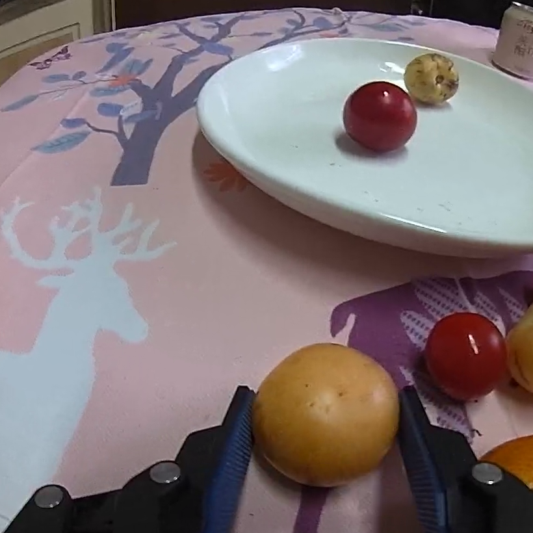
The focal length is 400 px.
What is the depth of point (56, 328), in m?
0.138
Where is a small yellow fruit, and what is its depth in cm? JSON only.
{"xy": [433, 78], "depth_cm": 24.7}
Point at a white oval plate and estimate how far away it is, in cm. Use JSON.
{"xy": [493, 197], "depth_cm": 20.4}
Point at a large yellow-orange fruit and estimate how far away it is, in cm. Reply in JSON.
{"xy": [325, 415], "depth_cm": 10.1}
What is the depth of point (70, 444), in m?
0.112
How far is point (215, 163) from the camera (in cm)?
21.2
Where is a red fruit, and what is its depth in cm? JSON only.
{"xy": [379, 116], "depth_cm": 19.6}
